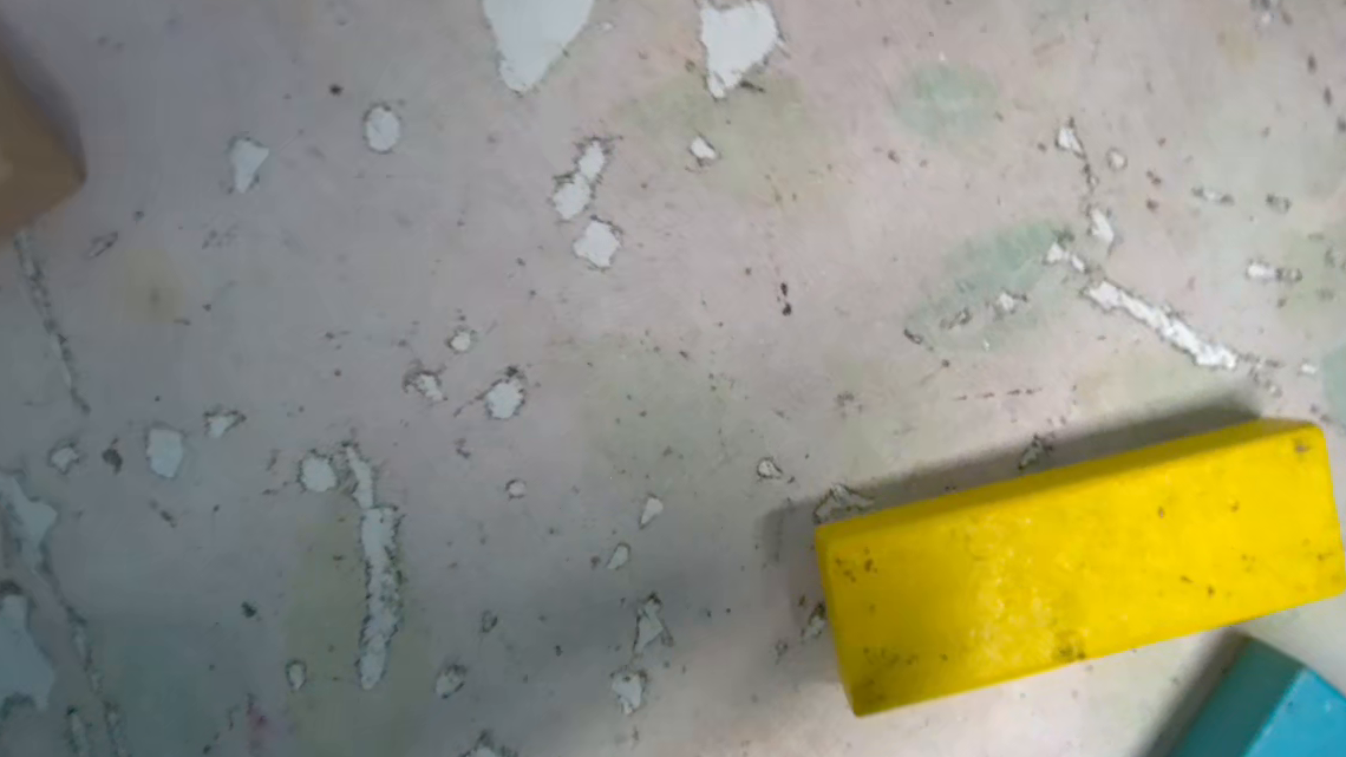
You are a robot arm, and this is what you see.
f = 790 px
Operator: how big is the yellow block located at (1014, 578) lengthwise
(Unit: centimeters) Roughly is fine.
Robot: It's about 9 cm long.
